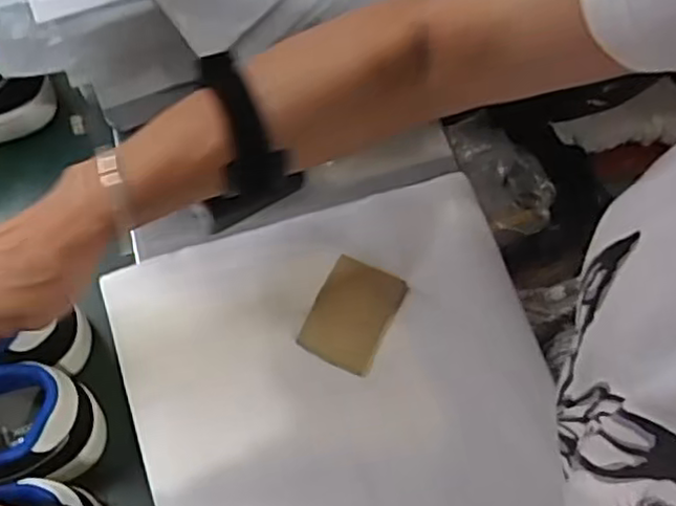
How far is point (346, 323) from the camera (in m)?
0.472
